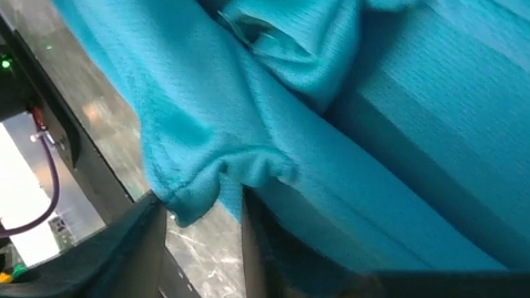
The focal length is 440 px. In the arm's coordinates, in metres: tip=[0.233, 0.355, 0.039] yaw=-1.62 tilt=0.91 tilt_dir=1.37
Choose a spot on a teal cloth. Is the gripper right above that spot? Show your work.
Teal cloth: pixel (338, 48)
Spot straight below the gripper: (254, 166)
Gap right in the image ≈ 0.036 m
Gap up in the image ≈ 0.071 m
Image right, in the arm's axes = (cos(yaw), sin(yaw)) = (cos(-1.62), sin(-1.62)) = (-0.049, -0.999)
Image up, in the arm's axes = (-sin(yaw), cos(yaw)) = (0.999, -0.049)
Move = gap right × image right + gap up × image up = 0.036 × (-0.049, -0.999) + 0.071 × (0.999, -0.049) = (0.069, -0.039) m
Goal = tip + move = (0.233, 0.355) + (0.069, -0.039) = (0.302, 0.316) m
Distance to move = √(0.069² + (-0.039)²) = 0.079 m
Lined up (within 0.02 m)? 0.079 ≥ 0.02, so no
